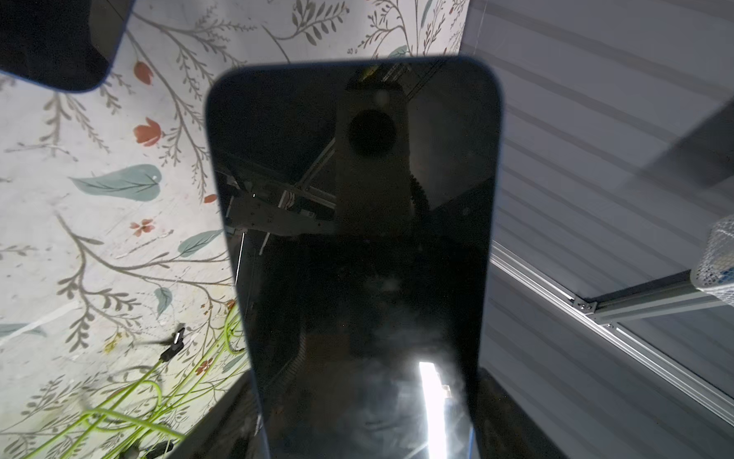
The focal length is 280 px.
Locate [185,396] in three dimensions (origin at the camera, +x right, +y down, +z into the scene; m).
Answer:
(-0.178, 0.152, 0.270)

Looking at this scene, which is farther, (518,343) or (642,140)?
(518,343)

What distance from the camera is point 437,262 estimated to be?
0.076 m

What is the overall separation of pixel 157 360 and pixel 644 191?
59.1 cm

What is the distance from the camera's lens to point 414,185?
70 millimetres

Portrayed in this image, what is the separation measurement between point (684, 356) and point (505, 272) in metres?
0.346

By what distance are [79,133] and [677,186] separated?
1.860 feet

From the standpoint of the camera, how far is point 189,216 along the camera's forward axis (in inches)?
6.55

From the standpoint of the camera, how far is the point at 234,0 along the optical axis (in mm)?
124

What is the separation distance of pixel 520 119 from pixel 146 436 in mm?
581

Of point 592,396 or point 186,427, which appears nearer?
point 186,427

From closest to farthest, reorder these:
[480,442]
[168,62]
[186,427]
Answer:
[480,442] → [168,62] → [186,427]

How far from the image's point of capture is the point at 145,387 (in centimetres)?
21.7

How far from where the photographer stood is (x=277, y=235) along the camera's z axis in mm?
75

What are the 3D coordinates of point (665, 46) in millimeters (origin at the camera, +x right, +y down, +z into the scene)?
(296, -170, 278)

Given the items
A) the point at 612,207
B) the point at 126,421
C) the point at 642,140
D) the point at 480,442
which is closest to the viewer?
the point at 480,442

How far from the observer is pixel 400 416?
3.46 inches

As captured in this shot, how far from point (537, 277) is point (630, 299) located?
0.566 feet

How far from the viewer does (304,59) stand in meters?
0.171

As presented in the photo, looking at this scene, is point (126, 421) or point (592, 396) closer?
point (126, 421)

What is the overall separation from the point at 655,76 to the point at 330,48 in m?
0.353

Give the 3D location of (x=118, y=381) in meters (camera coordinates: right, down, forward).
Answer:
(-0.173, 0.099, 0.191)

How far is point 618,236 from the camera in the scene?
0.469 meters
